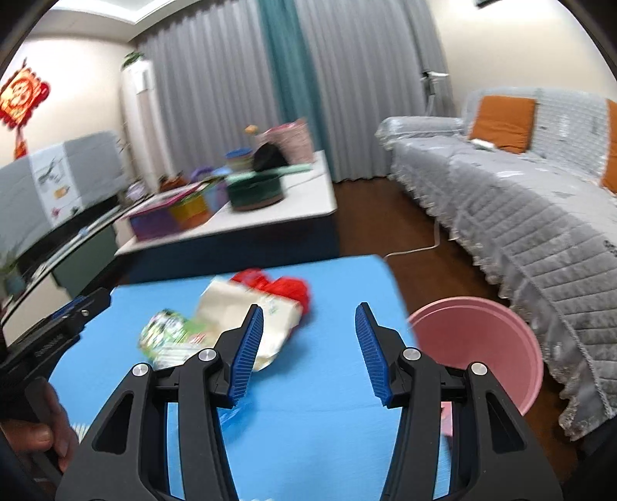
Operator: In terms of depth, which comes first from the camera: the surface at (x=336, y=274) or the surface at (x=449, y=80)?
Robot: surface at (x=336, y=274)
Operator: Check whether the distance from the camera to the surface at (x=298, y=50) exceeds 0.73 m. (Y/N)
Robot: Y.
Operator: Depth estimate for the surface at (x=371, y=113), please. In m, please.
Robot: 1.84
